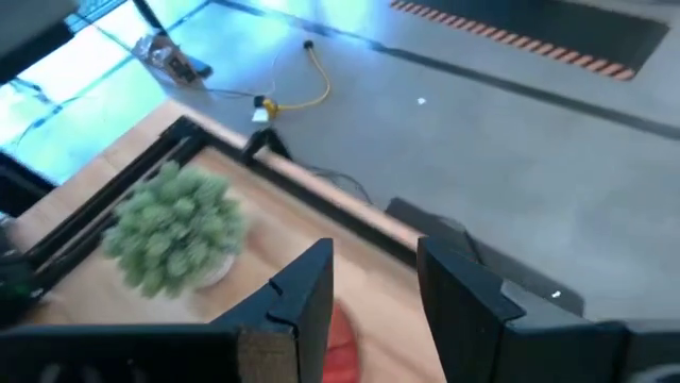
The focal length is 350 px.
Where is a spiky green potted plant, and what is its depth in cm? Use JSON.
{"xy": [173, 240], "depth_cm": 35.9}
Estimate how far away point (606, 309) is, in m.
1.09
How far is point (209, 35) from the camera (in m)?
2.49
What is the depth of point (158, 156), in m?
0.59
